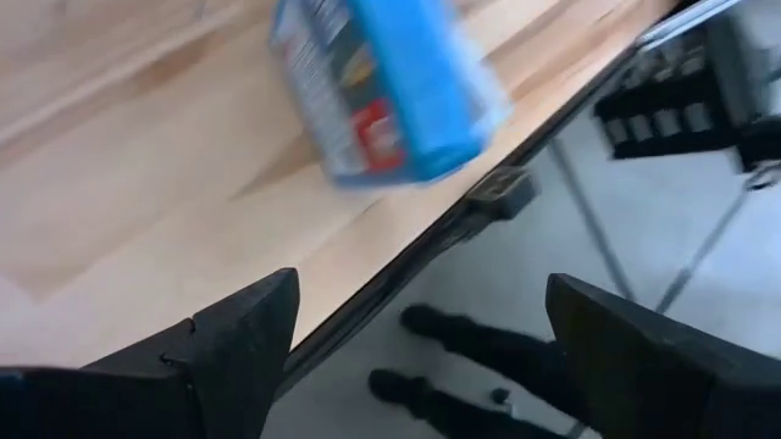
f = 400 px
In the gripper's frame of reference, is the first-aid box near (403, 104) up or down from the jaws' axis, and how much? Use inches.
Up: 1.8in

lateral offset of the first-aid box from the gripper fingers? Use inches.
Left: 0.2in

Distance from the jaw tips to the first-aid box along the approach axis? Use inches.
3.7in

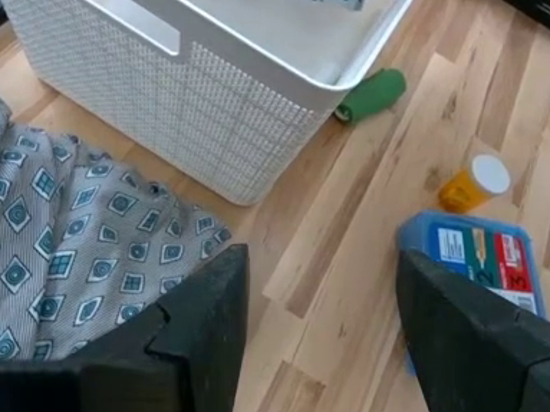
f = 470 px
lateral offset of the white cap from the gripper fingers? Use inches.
Right: 7.7in

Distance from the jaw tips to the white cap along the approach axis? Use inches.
14.3in

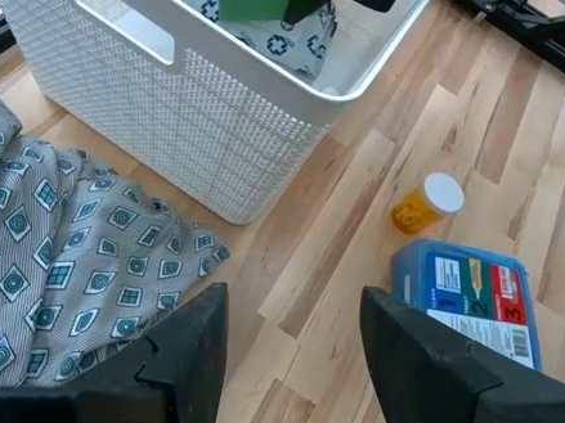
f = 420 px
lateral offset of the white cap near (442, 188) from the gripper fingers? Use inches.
Right: 6.6in

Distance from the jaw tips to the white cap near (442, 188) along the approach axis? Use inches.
12.3in

